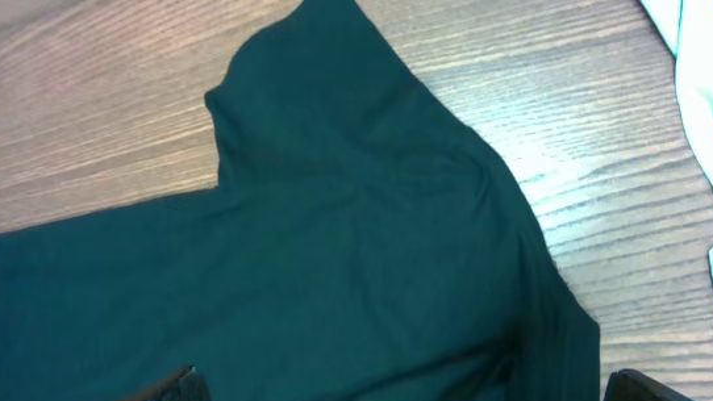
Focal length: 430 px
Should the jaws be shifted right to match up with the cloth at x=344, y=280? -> No
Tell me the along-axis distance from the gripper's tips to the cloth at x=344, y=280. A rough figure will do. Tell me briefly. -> Something like 8 inches.
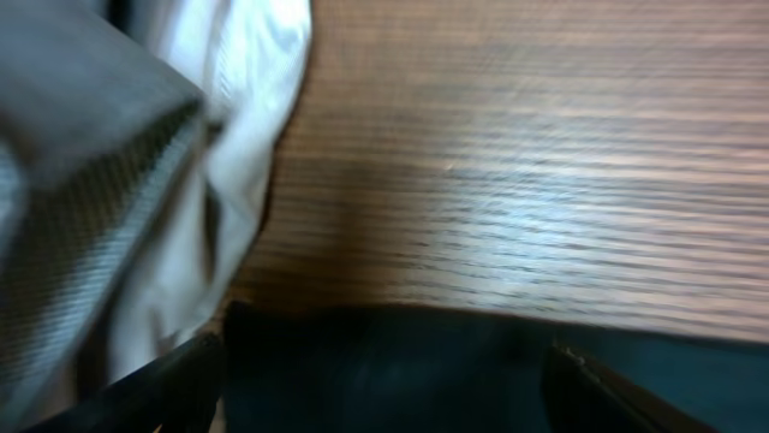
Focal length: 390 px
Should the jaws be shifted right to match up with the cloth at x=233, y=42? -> No
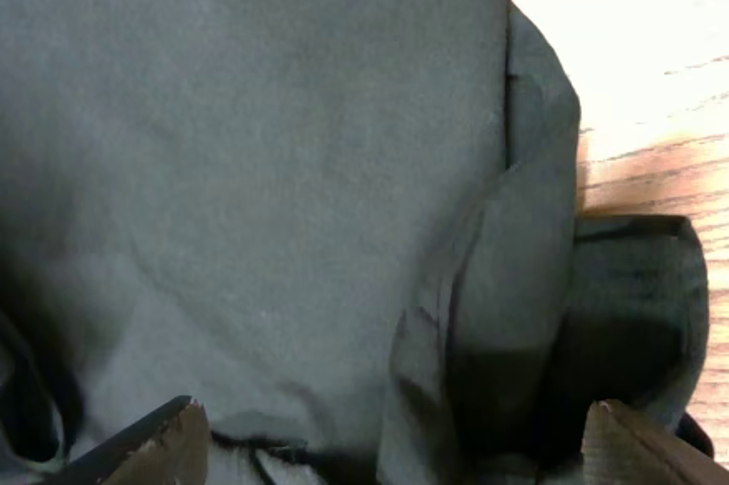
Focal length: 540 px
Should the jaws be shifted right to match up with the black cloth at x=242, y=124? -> No
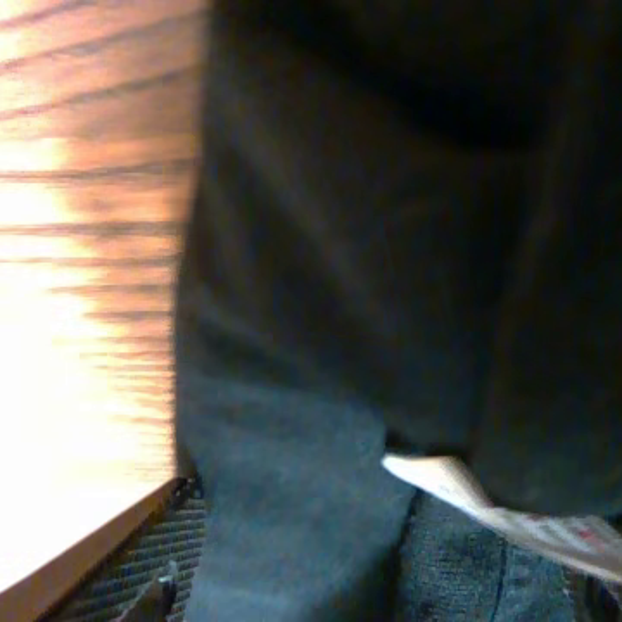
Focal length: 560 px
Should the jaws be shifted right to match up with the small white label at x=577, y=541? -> Yes
